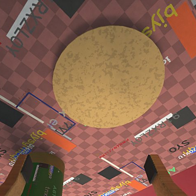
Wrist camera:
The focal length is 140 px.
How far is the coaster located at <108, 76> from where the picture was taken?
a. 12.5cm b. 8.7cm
a
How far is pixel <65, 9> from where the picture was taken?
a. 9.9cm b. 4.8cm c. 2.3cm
a
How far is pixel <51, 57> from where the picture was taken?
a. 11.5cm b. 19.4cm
a
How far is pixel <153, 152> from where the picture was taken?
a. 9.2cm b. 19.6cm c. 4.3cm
b
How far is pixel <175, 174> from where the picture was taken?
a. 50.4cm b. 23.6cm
b
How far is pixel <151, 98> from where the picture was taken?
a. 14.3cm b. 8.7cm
a
